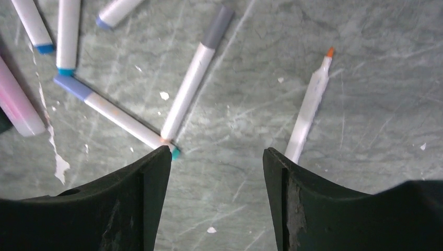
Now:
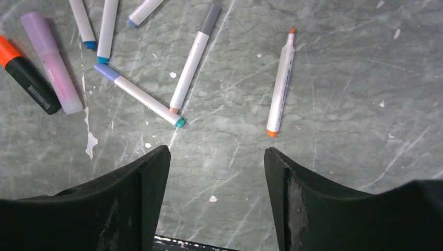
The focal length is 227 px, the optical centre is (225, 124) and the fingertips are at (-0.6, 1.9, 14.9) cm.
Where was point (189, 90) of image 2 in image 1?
[186, 115]
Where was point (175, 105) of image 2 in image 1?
[168, 136]
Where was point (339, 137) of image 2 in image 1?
[365, 178]
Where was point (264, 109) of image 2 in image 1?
[280, 143]
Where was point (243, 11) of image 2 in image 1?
[264, 19]
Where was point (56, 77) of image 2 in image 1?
[1, 93]
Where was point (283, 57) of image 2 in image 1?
[314, 87]
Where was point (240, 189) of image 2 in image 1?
[242, 222]
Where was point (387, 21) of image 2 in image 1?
out of view
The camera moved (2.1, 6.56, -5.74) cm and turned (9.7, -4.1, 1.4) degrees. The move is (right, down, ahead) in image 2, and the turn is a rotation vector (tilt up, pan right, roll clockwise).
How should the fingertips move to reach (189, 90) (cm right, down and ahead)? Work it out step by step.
Same point in image 1: (186, 115)
Lens distortion: small
Corrected for the turn = (186, 115) rotated by (-9.7, 4.1, -1.4) degrees = (203, 154)
Parallax in y = 154 − 90 = 64 px
Pixels from centre = 154 − 124 = 30 px
Depth = (focal length × move down − pixels from centre × move ahead) / parallax = (227 × 6.56 − 30 × (-5.74)) / 64 = (1489.12 − (-172.2)) / 64 = 1661.32 / 64 = 26.0 cm
Right of the camera = (x − centre x) × depth / focal length = (189 − 225) × 26.0 / 227 = -4.1 cm
Down from the camera = (y − centre y) × depth / focal length = (90 − 124) × 26.0 / 227 = -3.9 cm
Offset = (right, down, depth) − fingertips = (-4.1, -3.9, 26.0) − (-0.6, 1.9, 14.9) = (-3.5, -5.8, 11.1) cm
Would the fingertips close on that exact spot? no
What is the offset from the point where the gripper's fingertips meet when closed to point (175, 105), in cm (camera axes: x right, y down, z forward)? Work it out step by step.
Same point in image 1: (168, 136)
Lens distortion: small
Corrected for the turn = (168, 136) rotated by (-9.7, 4.1, -1.4) degrees = (185, 176)
Parallax in y = 176 − 105 = 71 px
Pixels from centre = 176 − 124 = 52 px
Depth = (focal length × move down − pixels from centre × move ahead) / parallax = (227 × 6.56 − 52 × (-5.74)) / 71 = (1489.12 − (-298.48)) / 71 = 1787.6 / 71 = 25.2 cm
Right of the camera = (x − centre x) × depth / focal length = (175 − 225) × 25.2 / 227 = -5.6 cm
Down from the camera = (y − centre y) × depth / focal length = (105 − 124) × 25.2 / 227 = -2.1 cm
Offset = (right, down, depth) − fingertips = (-5.6, -2.1, 25.2) − (-0.6, 1.9, 14.9) = (-5.0, -4.0, 10.3) cm
Would the fingertips close on that exact spot? no
